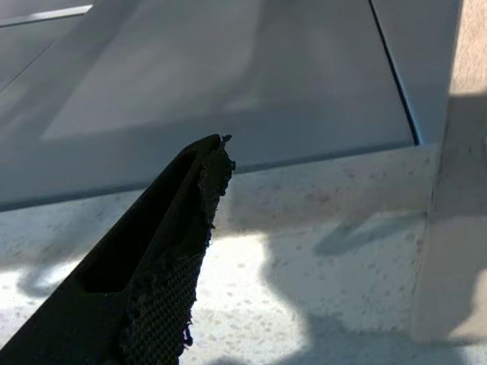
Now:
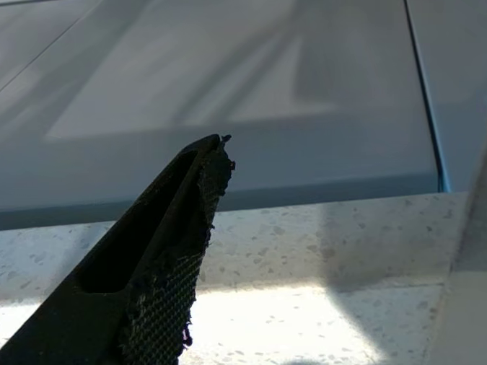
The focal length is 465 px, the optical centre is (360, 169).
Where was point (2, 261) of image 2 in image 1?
[21, 233]
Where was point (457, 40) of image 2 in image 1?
[419, 34]
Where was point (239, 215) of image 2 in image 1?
[240, 178]
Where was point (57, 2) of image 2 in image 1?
[33, 25]
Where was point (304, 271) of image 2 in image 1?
[304, 214]
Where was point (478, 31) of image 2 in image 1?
[438, 26]
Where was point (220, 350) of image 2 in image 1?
[229, 301]
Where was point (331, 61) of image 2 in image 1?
[306, 58]
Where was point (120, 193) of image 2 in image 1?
[120, 179]
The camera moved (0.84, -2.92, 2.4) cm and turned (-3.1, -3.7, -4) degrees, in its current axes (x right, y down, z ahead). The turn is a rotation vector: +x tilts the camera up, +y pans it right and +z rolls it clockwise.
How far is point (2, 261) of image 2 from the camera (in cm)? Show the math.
Match in image 1: (21, 233)
Lens distortion: small
With the camera's turn undone = (21, 233) rotated by (3.1, 3.7, 4) degrees = (64, 184)
Shift in y = 184 − 261 = -77 px
Pixels from centre = 184 − 169 = 15 px
Depth = (focal length × move down − pixels from centre × move ahead) ÷ shift = (465 × (-2.92) − 15 × 2.4) ÷ (-77) = (-1357.8 − 36) ÷ (-77) = -1393.8 ÷ (-77) = 18.1 cm
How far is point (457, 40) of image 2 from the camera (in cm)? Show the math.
Match in image 1: (419, 34)
Lens distortion: small
With the camera's turn undone = (419, 34) rotated by (3.1, 3.7, 4) degrees = (462, 10)
Shift in y = 10 − 40 = -30 px
Pixels from centre = 10 − 169 = -159 px
Depth = (focal length × move down − pixels from centre × move ahead) ÷ shift = (465 × (-2.92) − (-159) × 2.4) ÷ (-30) = (-1357.8 − (-381.6)) ÷ (-30) = -976.2 ÷ (-30) = 32.5 cm
